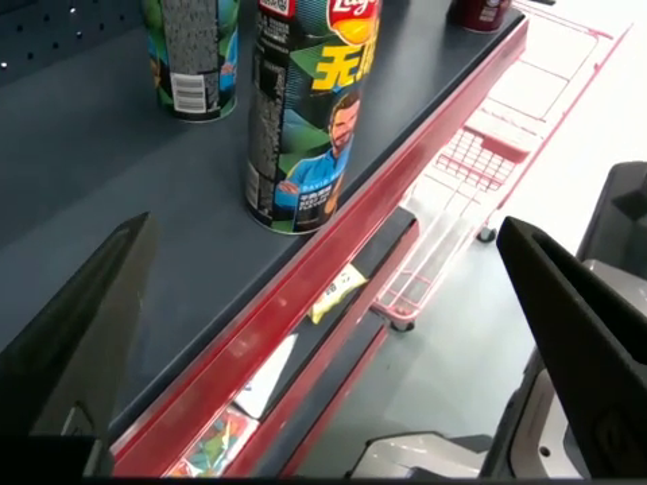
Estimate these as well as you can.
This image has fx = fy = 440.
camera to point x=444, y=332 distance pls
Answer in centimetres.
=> Approximately 135.1 cm
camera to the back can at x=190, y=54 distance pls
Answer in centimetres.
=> Approximately 31.2 cm
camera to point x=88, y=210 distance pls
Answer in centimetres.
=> Approximately 28.8 cm
